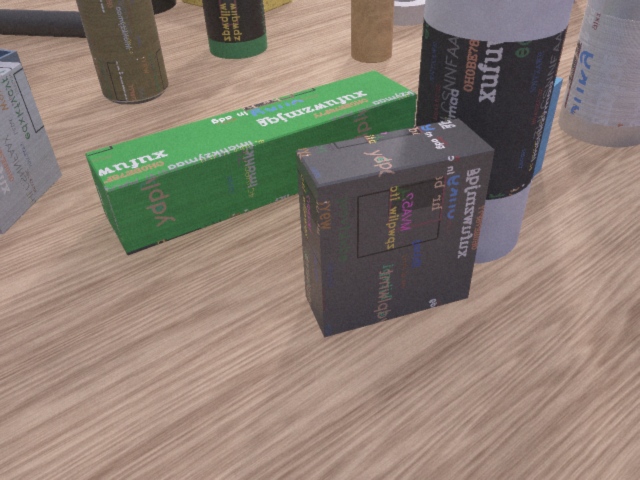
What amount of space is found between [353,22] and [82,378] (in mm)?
373

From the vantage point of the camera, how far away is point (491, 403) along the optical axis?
23.1cm

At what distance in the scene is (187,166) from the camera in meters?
0.300

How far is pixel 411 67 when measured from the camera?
497 mm

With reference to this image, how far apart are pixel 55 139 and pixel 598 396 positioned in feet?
1.250

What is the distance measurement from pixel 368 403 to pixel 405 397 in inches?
0.61

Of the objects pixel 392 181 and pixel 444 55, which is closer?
pixel 392 181

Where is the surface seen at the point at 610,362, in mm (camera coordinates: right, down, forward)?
(124, 52, 244)

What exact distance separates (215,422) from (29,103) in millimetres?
229

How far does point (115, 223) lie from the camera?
0.304 m

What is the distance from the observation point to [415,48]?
53.1 cm

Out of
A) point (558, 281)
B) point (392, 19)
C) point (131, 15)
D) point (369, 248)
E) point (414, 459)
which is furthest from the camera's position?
point (392, 19)

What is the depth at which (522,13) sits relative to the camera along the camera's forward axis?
0.217 m

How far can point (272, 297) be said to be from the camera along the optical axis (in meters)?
0.282

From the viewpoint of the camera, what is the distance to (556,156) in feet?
1.231

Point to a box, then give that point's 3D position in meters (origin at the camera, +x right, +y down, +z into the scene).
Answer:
[391,222], at (0.029, -0.007, 0.231)

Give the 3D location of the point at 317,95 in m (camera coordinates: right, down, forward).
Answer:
(-0.002, -0.091, 0.360)

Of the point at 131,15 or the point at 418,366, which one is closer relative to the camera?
the point at 418,366
